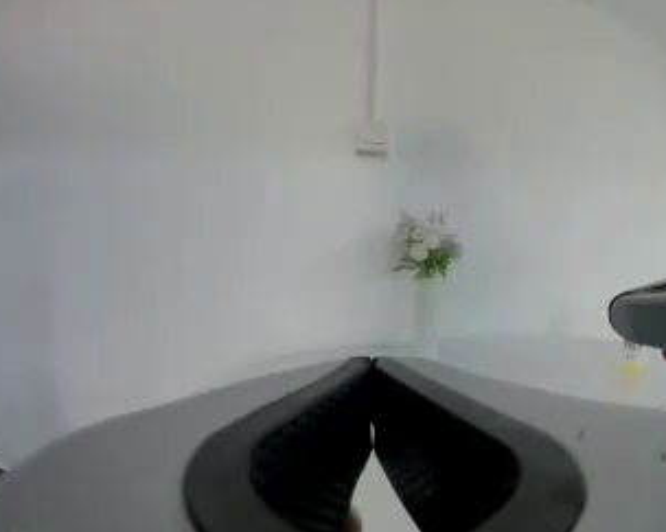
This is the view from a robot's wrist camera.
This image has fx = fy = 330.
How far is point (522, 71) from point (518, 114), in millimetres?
170 millimetres
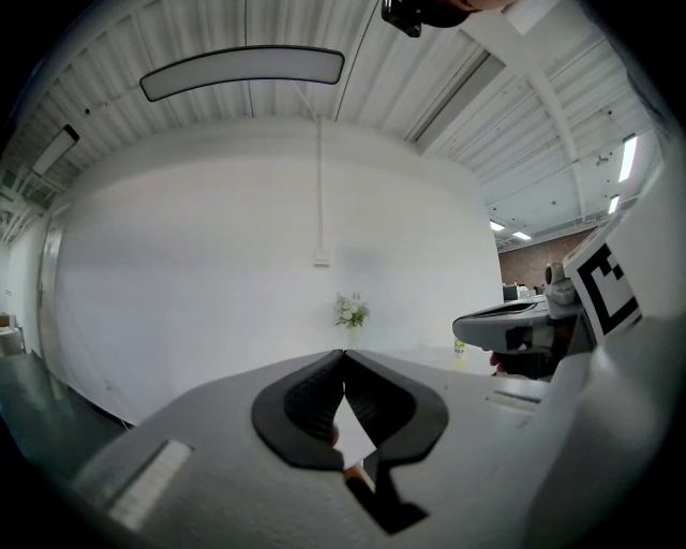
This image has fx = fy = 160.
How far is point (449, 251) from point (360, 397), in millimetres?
1411 millimetres
